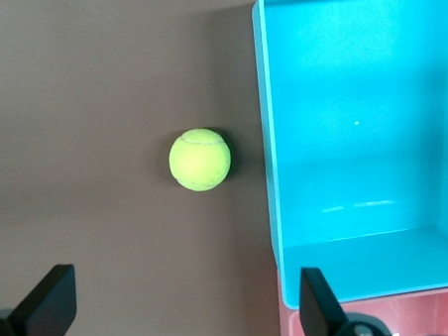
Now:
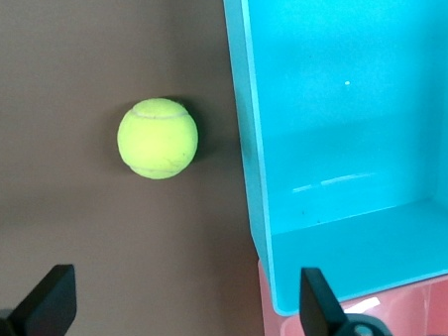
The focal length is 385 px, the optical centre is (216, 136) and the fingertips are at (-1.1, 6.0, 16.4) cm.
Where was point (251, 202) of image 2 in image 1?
[271, 217]
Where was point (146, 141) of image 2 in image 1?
[191, 161]
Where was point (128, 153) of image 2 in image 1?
[176, 169]
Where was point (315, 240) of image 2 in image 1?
[325, 254]
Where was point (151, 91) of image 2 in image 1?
[197, 123]
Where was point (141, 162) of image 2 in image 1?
[185, 176]
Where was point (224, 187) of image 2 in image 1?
[251, 203]
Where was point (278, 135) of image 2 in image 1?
[296, 162]
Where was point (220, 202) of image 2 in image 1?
[247, 216]
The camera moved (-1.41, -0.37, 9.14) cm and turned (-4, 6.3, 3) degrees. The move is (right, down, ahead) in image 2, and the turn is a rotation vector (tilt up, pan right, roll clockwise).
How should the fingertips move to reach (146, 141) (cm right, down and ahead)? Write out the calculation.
Same point in image 1: (191, 161)
Lens distortion: small
With the camera's turn undone = (191, 161) rotated by (4, -6.3, -3) degrees = (149, 137)
Shift in y = 137 - 141 = -4 px, too small to triangulate
Depth by eye ≈ 29.4 cm
Right of the camera = (x - centre x) * depth / focal length = (146 - 216) * 29.4 / 385 = -5.3 cm
Down from the camera = (y - centre y) * depth / focal length = (141 - 136) * 29.4 / 385 = 0.4 cm
Offset = (right, down, depth) - fingertips = (-5.3, 0.4, 29.4) - (-1.1, 6.0, 16.4) = (-4.2, -5.6, 13.0) cm
Is that point where the fingertips would close? no
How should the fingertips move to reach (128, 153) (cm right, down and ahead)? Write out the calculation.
Same point in image 1: (176, 169)
Lens distortion: small
With the camera's turn undone = (176, 169) rotated by (4, -6.3, -3) degrees = (134, 146)
Shift in y = 146 - 153 = -7 px, too small to triangulate
Depth by eye ≈ 30.0 cm
Right of the camera = (x - centre x) * depth / focal length = (128 - 216) * 30.0 / 385 = -6.9 cm
Down from the camera = (y - centre y) * depth / focal length = (153 - 136) * 30.0 / 385 = 1.3 cm
Offset = (right, down, depth) - fingertips = (-6.9, 1.3, 30.0) - (-1.1, 6.0, 16.4) = (-5.8, -4.7, 13.6) cm
Is that point where the fingertips would close? no
